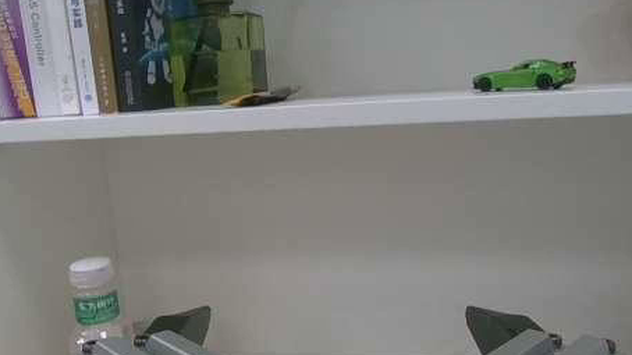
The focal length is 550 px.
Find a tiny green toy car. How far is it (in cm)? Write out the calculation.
Location: (539, 73)
Opposite edges: (475, 77), (575, 74)
Span in pixels = sqrt((575 - 475)^2 + (77 - 74)^2) = 100 px
Physical span: about 7.8 cm
Depth = focal length * physical span / span in pixels = 550 * 7.8 / 100 = 42.9 cm
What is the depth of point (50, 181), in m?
0.62
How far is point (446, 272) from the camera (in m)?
0.68
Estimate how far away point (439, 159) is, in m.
0.65
